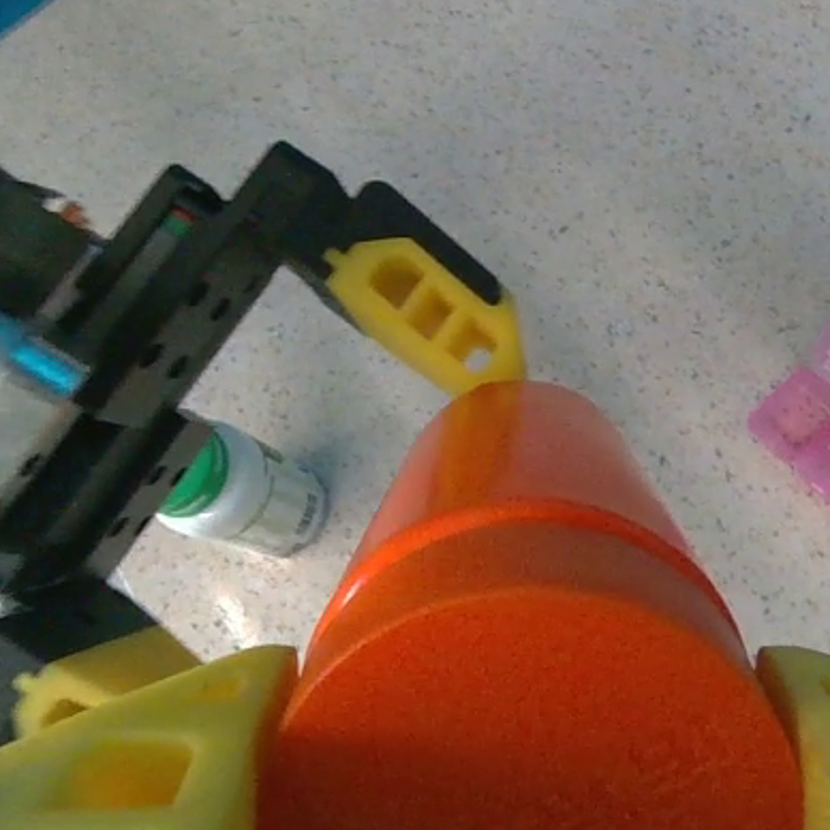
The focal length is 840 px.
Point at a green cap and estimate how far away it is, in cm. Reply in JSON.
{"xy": [202, 490], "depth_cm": 33.3}
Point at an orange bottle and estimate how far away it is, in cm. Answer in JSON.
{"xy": [529, 706], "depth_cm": 7.2}
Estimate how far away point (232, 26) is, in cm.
54.5
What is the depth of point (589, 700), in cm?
7.3
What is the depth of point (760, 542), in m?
0.380
